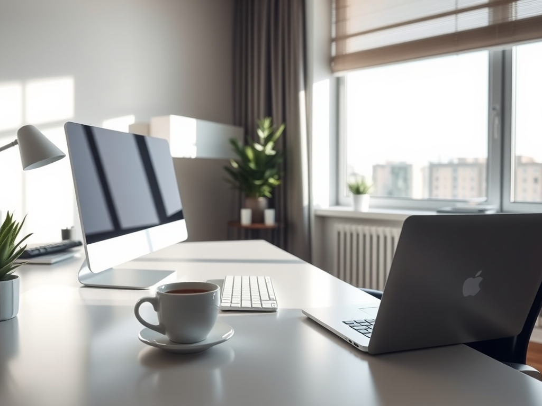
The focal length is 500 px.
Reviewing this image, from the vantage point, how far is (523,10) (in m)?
2.78

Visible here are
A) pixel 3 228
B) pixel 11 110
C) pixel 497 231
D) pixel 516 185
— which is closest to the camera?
pixel 497 231

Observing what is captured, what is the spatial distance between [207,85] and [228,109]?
10.7 inches

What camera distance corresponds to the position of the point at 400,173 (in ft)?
11.5

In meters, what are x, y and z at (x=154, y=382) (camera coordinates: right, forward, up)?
(-0.16, 0.68, -0.24)

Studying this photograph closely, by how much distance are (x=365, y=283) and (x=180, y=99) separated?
179 cm

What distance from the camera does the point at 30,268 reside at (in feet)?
4.95

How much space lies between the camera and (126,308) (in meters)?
1.05

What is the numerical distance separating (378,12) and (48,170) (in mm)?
2318

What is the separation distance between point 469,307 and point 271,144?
2.64 m

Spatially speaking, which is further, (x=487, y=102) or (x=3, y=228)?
(x=487, y=102)

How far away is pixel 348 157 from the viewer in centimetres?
377

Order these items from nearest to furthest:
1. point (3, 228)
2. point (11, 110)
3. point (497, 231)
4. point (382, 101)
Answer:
point (497, 231)
point (3, 228)
point (11, 110)
point (382, 101)

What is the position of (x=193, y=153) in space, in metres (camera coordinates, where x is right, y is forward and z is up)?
(-0.49, 3.17, 0.31)

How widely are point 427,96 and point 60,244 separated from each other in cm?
253

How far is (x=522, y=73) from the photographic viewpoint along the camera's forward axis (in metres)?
2.96

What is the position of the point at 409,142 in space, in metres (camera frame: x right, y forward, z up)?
(0.95, 3.45, 0.41)

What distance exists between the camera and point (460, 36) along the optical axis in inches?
119

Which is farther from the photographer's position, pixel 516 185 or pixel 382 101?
pixel 382 101

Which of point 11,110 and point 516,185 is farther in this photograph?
point 516,185

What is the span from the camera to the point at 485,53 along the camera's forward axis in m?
3.06

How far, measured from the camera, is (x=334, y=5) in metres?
3.61

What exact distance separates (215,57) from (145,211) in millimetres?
2627
